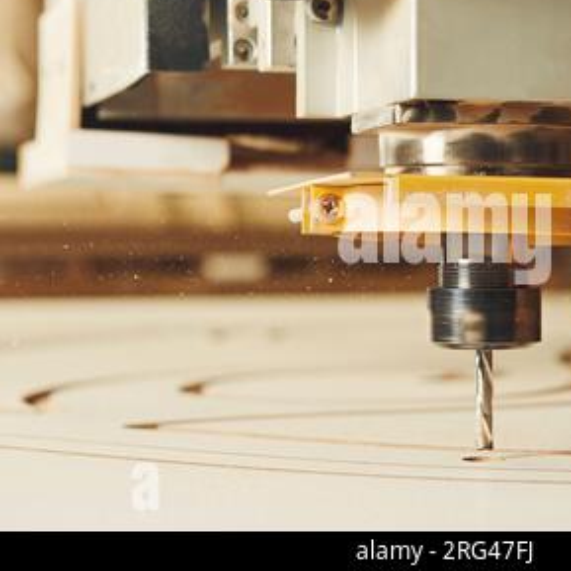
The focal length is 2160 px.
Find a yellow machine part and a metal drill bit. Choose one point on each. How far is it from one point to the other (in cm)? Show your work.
Yellow machine part: pixel (570, 218), depth ≈ 95.1 cm
Metal drill bit: pixel (485, 400), depth ≈ 99.2 cm
Offset in the image plane ≈ 9.1 cm
Depth offset = 99.2 − 95.1 = 4.1 cm
Distance = √(offset in the image plane² + depth offset²) = √(9.1² + 4.1²) = 10.0 cm
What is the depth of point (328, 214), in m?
0.946
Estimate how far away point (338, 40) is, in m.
1.003
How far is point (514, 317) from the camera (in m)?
0.957
